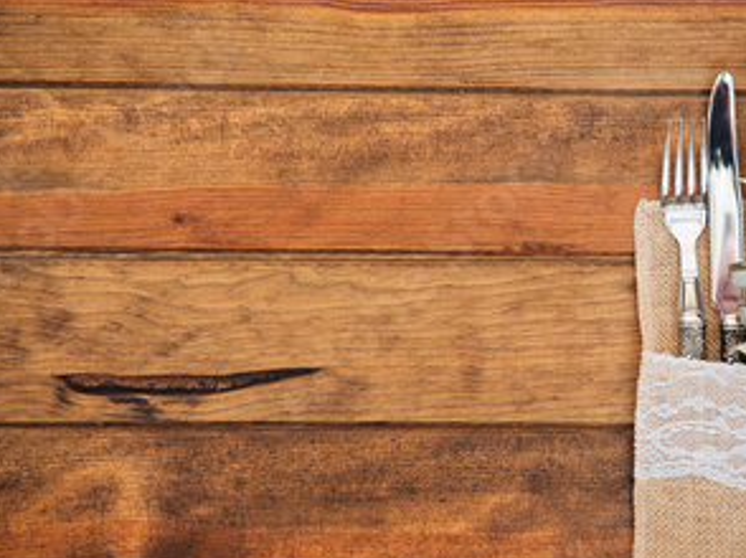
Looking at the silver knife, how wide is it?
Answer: 18 mm
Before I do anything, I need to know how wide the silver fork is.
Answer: 23 mm
